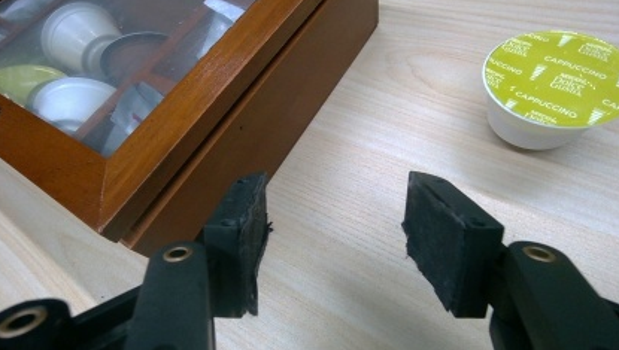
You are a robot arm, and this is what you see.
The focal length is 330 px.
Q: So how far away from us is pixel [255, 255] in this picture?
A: 8.1 cm
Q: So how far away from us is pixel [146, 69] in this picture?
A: 15.9 cm
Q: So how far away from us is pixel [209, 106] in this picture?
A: 11.9 cm
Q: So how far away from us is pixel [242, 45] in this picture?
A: 13.3 cm
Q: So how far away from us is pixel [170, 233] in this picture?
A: 12.3 cm
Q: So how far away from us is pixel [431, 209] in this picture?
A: 8.0 cm
